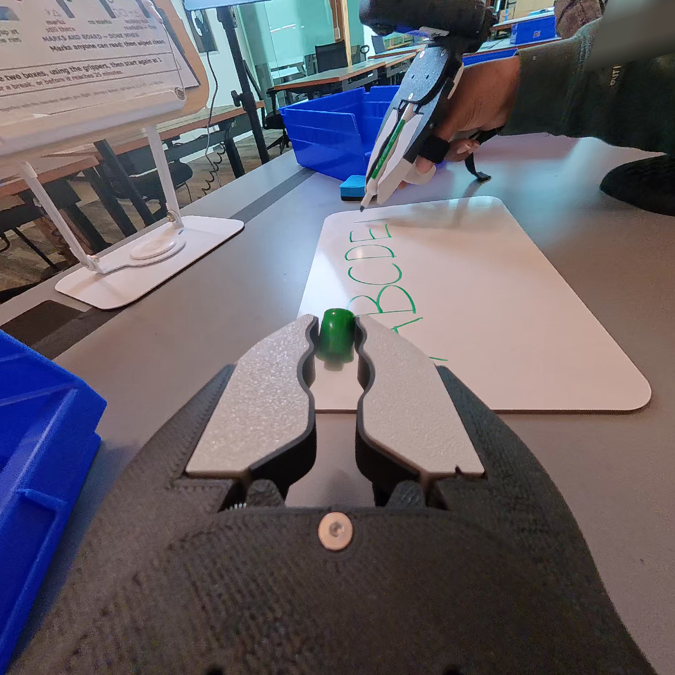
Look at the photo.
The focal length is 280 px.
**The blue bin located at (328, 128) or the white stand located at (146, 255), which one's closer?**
The white stand is the nearer one.

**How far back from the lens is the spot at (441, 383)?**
About 88 mm from the camera.

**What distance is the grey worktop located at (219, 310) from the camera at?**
Around 287 mm.

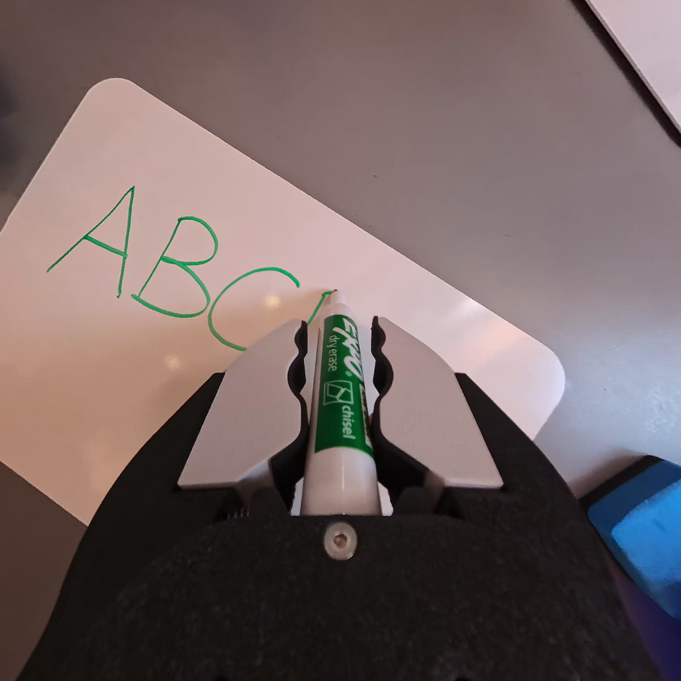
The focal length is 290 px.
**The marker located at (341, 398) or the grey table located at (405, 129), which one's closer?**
The marker is the nearer one.

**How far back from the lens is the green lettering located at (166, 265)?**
About 167 mm from the camera.

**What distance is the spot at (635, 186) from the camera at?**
Around 152 mm.

